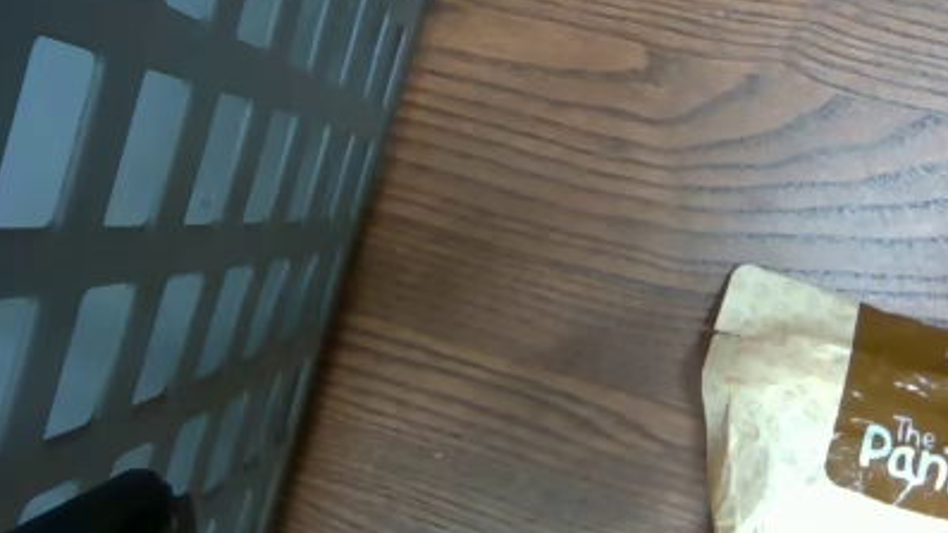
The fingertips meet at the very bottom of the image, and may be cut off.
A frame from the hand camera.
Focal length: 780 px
Measured only along the gripper's pointing direction, how far away from the fingertips is the snack bag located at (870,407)? In meters, please. Answer in a sentence. Along the gripper's pointing direction, the snack bag lies ahead of the fingertips by 0.123 m.
How far should the hand move laterally to line up with the snack bag? In meters, please. Answer in a sentence. For the fingers to line up with the snack bag, the hand should shift 0.099 m to the right.
